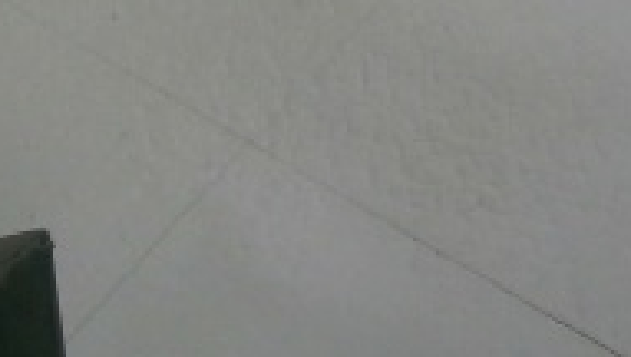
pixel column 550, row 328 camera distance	0.139 metres
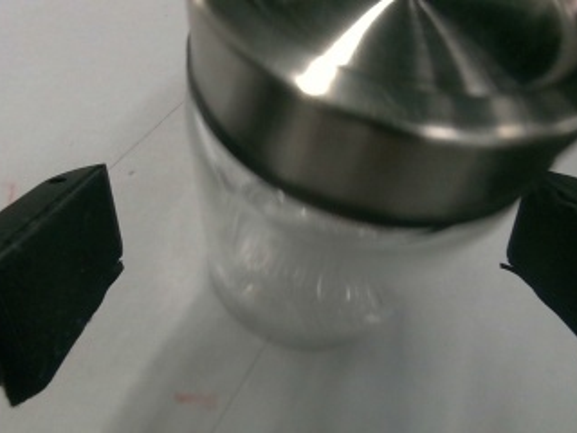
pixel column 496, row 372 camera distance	0.138 metres
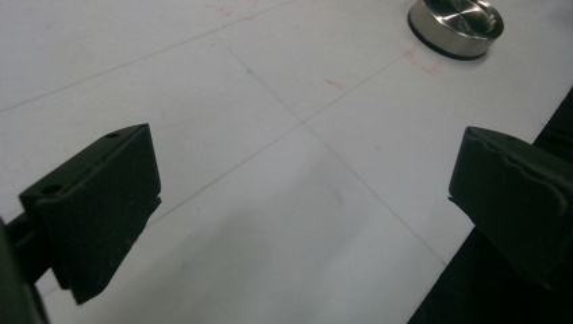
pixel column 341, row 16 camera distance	0.234 metres
